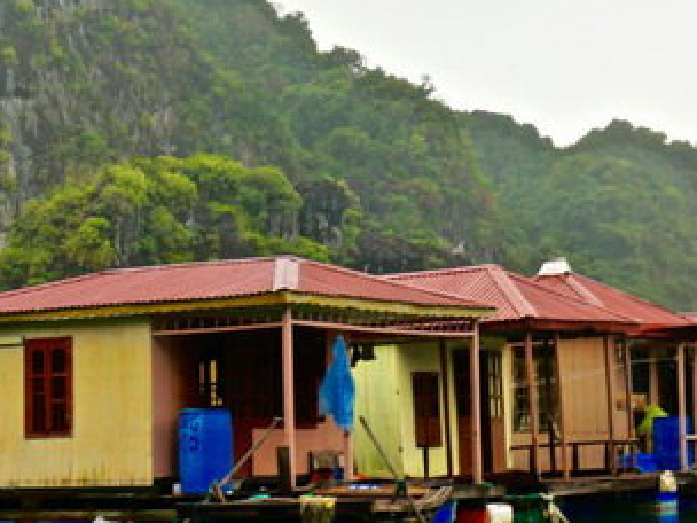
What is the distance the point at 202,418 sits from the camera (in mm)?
22887

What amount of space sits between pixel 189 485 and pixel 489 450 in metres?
7.92

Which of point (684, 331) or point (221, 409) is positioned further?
point (684, 331)

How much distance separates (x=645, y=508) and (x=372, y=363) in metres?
6.40

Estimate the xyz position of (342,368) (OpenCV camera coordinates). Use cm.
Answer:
(-7, 142, 2234)

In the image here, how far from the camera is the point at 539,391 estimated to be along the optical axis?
101 ft

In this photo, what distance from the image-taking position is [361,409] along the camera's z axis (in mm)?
27465

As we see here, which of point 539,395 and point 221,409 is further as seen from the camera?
point 539,395

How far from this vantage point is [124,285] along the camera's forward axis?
25228 millimetres

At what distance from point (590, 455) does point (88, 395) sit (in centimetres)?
1123

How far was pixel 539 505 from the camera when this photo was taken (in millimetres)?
27188

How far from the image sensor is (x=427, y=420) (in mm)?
28081

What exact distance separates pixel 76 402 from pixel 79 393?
0.14m

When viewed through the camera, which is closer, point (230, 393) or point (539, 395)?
point (230, 393)

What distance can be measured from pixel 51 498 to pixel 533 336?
9.61 m

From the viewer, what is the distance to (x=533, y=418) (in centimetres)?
2772

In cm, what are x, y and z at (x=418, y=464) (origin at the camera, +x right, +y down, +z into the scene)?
(117, 338, 2792)

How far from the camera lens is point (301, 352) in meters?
25.5

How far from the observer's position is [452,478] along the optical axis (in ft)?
87.6

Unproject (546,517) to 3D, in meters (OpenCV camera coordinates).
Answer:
(3.22, 4.16, 27.20)

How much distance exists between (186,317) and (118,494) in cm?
262
